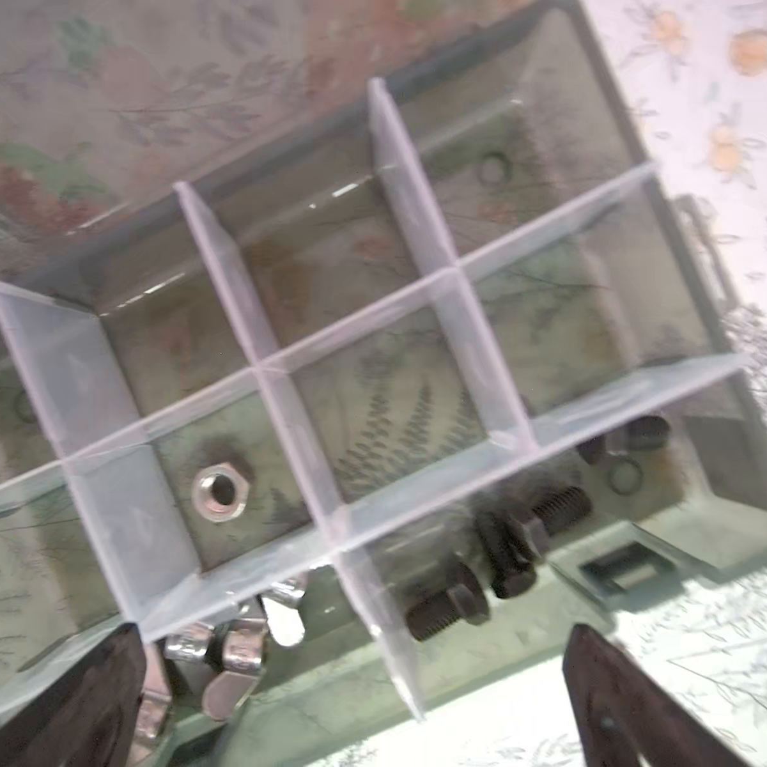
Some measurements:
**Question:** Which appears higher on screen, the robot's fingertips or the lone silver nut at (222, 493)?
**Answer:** The lone silver nut at (222, 493) is higher in the image.

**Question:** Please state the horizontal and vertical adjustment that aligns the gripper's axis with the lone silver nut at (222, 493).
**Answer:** Move 6.4 centimeters to the left and 3.8 centimeters down.

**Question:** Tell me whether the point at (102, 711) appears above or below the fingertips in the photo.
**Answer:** The point at (102, 711) appears below the fingertips in the photo.

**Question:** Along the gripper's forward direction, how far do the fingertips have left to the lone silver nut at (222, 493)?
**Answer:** Looks like 9.5 centimeters.

